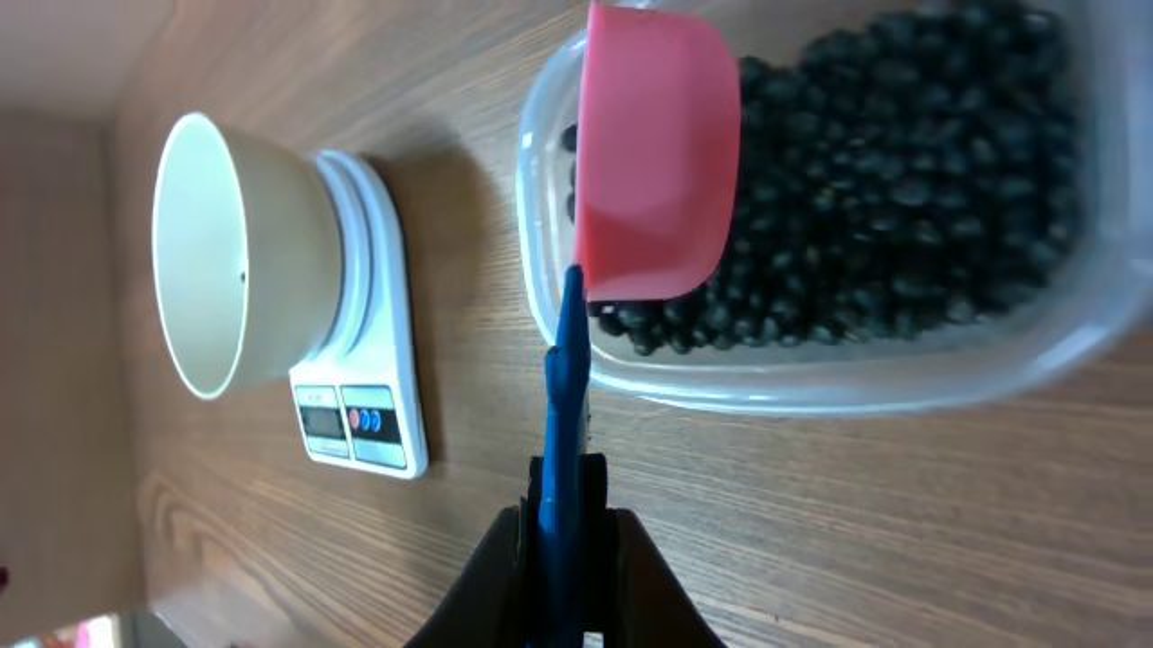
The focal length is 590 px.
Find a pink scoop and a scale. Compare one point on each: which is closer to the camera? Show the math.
Pink scoop: pixel (658, 144), depth ≈ 12.9 cm
Scale: pixel (354, 380), depth ≈ 39.0 cm
Depths: 12.9 < 39.0
Closer to the camera: pink scoop
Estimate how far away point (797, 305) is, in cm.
17.5
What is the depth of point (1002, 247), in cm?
14.8
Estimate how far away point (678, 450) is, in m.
0.253
